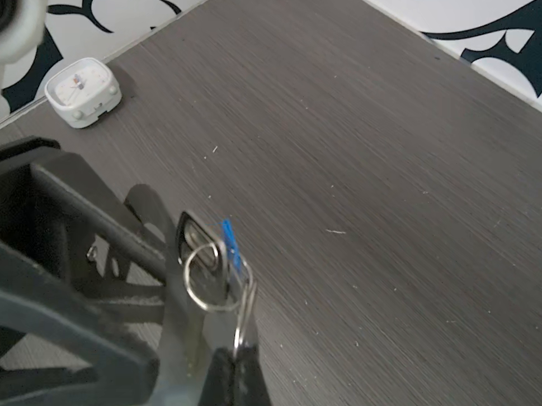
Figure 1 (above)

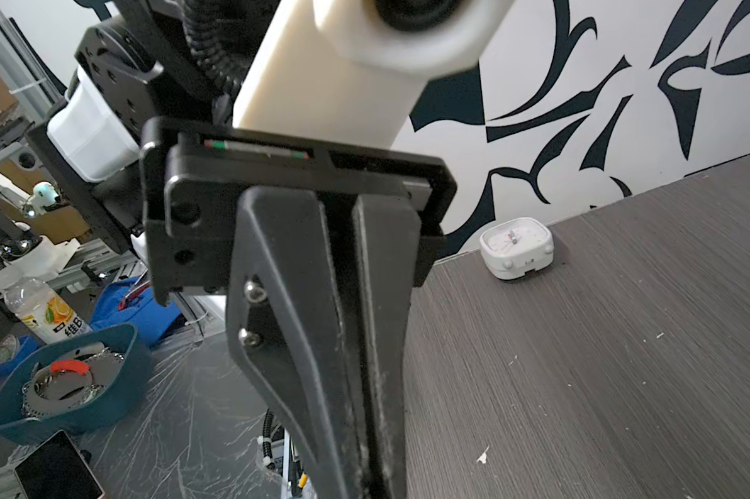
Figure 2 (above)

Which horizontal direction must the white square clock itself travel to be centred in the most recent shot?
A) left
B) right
A
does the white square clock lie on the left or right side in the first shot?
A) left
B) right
A
